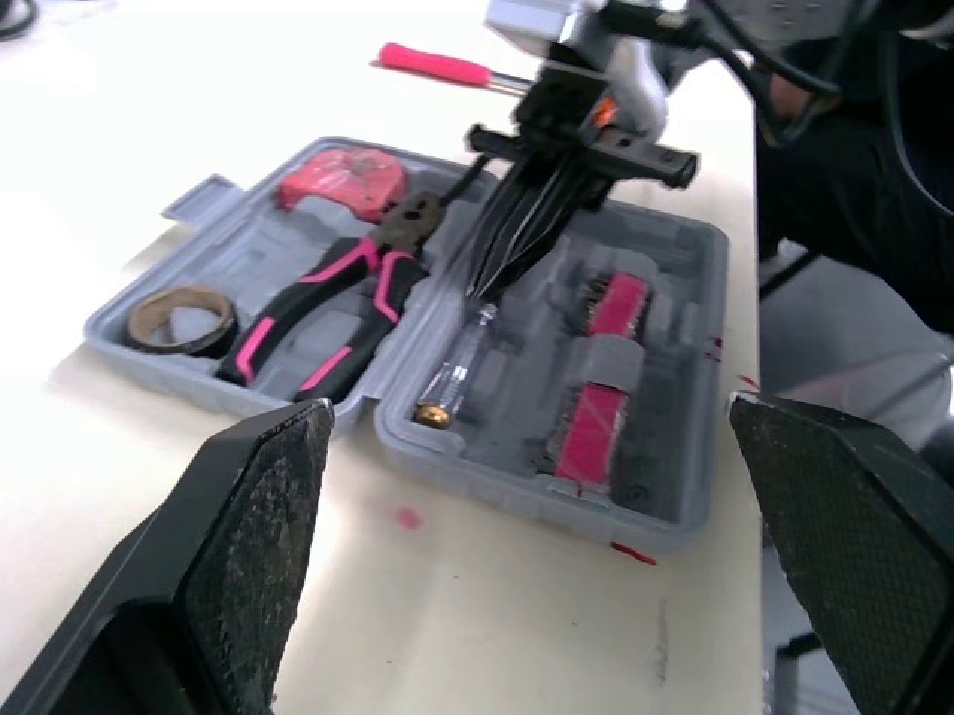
the tape roll at (151,313) how wide
A rough figure will do.
I'd say 4 centimeters.
Depth-wise, the tool case at (249,246) or the tape roll at (151,313): which comes first?
The tape roll.
How far apart, point to point, are the tape roll at (151,313) and the red-handled screwdriver at (395,55)? A rough figure will do.
Approximately 34 centimeters.
Tell me the distance from the camera to the red-handled screwdriver at (395,55). A rough figure will do.
The camera is 47 centimeters from the red-handled screwdriver at (395,55).
